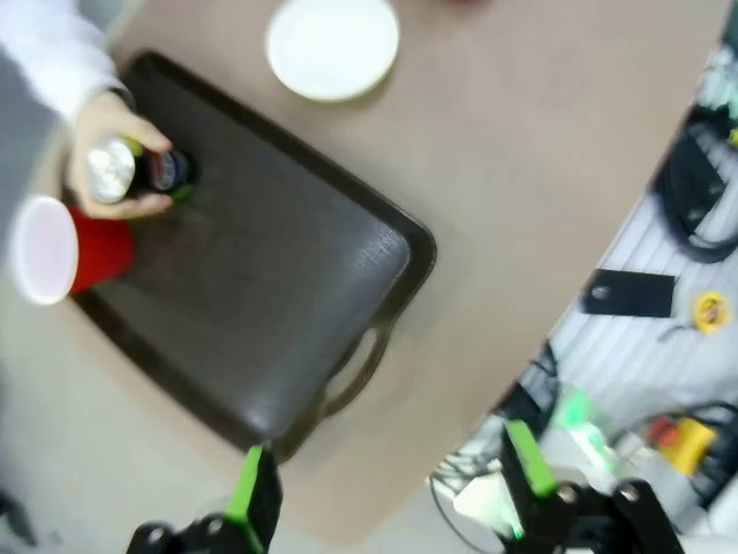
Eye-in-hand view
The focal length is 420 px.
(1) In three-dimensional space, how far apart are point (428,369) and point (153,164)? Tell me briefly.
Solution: Around 12.0 in, point to point.
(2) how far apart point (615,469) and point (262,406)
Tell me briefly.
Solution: Roughly 17.7 in in a straight line.
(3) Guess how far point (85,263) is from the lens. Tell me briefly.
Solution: Estimated at 12.3 in.
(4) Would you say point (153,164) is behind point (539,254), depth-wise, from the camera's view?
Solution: Nope.
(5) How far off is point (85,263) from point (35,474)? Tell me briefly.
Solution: Just about 19.5 in.
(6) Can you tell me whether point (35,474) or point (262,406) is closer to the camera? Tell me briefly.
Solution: That would be point (262,406).
